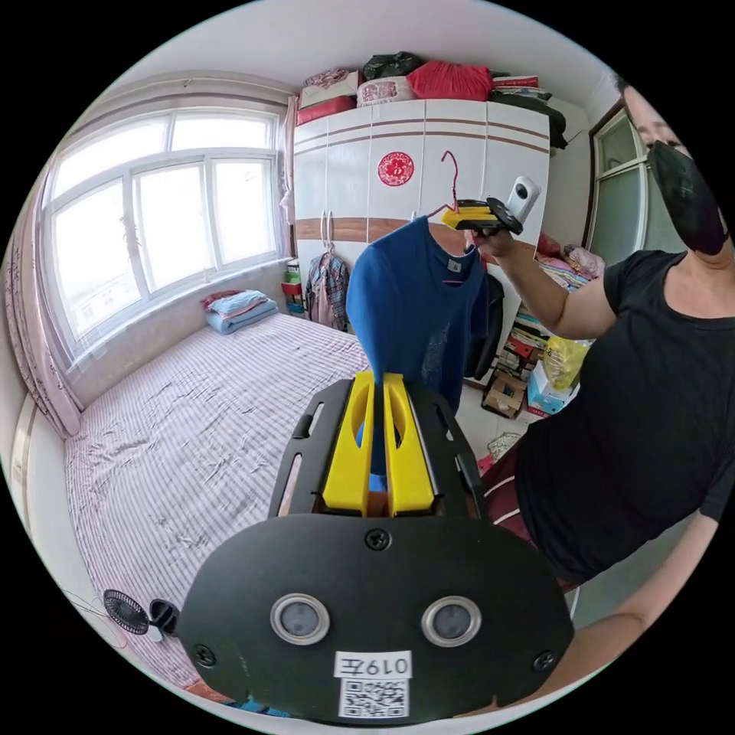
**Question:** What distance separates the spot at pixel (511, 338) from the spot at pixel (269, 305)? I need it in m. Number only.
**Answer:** 2.53

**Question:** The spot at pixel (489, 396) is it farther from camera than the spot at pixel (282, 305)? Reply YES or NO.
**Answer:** NO

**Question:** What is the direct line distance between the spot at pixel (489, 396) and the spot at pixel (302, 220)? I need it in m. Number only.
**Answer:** 2.87

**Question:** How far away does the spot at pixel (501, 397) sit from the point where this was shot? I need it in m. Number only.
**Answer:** 1.90

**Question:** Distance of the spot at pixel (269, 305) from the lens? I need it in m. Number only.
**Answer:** 2.08

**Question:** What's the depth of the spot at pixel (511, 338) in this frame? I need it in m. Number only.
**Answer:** 1.88

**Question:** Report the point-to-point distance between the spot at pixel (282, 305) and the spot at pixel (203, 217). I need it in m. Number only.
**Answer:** 1.64

